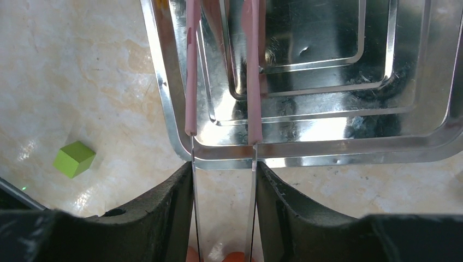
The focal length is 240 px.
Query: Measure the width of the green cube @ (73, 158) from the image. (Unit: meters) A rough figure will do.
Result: 0.03 m
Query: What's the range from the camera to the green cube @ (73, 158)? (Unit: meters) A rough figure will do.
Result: 0.24 m
